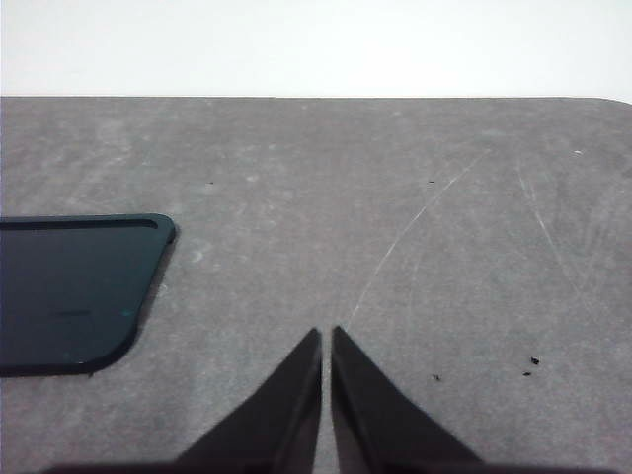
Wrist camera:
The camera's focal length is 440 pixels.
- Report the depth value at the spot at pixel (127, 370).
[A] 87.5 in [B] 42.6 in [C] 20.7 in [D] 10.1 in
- [D]
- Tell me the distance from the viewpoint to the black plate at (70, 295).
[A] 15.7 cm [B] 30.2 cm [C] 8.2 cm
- [B]
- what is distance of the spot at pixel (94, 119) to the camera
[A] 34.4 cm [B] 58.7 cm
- [B]
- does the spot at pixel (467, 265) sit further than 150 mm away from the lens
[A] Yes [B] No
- [A]
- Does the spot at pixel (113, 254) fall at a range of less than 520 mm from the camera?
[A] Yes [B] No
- [A]
